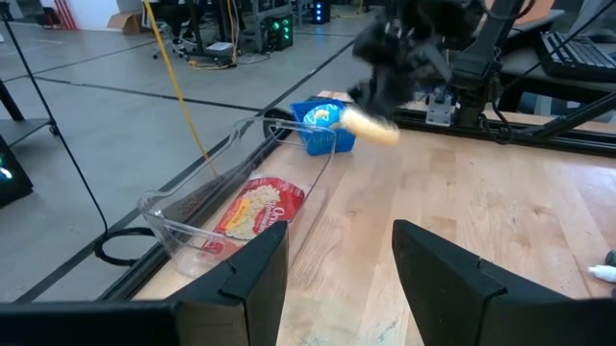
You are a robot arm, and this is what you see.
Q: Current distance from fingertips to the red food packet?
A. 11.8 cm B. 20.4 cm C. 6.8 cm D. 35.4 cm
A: D
